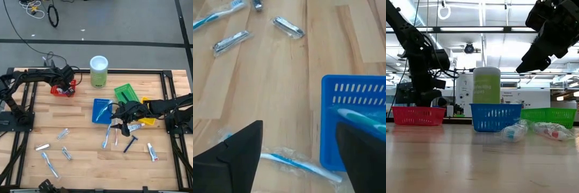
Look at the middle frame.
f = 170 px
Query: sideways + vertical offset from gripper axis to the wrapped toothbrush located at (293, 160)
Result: Left 0.2 cm, down 9.8 cm.
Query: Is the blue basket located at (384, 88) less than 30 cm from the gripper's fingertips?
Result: Yep.
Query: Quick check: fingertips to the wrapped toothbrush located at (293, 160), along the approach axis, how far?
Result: 8.4 cm.
